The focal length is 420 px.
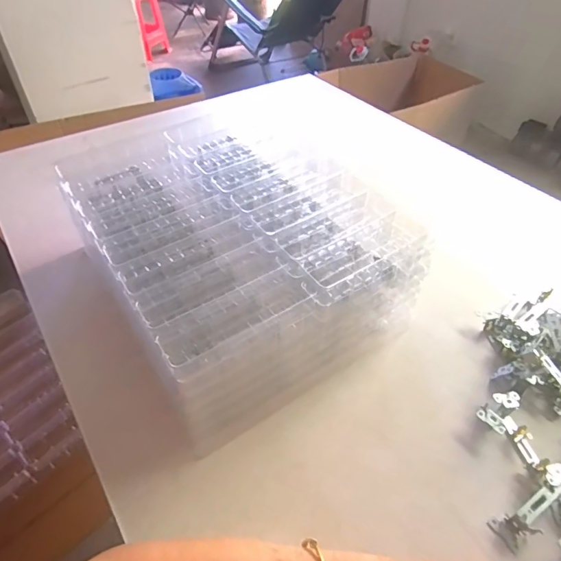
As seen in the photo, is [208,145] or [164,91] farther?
[164,91]

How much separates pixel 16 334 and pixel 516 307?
0.97 m

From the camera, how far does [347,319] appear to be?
1.666 feet

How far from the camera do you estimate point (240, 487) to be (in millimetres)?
451

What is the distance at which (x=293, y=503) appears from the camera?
0.45 metres

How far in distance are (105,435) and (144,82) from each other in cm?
200.4

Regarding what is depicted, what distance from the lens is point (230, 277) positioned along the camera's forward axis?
50.0cm

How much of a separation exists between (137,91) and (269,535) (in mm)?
2137

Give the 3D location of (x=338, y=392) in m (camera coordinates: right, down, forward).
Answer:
(0.074, 0.143, 0.541)

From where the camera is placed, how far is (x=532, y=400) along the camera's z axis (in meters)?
0.53

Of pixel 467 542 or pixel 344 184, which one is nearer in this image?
pixel 467 542

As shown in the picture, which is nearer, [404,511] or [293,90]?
[404,511]

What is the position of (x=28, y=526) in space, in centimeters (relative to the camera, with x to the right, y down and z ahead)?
(-52.1, 50.9, 87.7)

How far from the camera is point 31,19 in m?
1.72

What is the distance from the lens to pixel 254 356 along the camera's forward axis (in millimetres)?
434

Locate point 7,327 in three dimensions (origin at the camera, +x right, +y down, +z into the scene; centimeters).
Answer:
(-60.3, 10.4, 93.6)

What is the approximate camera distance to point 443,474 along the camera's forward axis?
461mm

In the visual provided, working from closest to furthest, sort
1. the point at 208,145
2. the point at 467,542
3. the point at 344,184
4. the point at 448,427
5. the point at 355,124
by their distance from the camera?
the point at 467,542
the point at 448,427
the point at 344,184
the point at 208,145
the point at 355,124

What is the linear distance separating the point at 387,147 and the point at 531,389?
73.8 cm

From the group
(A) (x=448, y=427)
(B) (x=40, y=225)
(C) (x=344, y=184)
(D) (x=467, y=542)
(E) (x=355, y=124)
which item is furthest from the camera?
(E) (x=355, y=124)

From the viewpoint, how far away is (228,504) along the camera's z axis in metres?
0.44

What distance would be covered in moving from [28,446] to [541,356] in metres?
0.82

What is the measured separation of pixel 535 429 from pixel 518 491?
0.09 meters
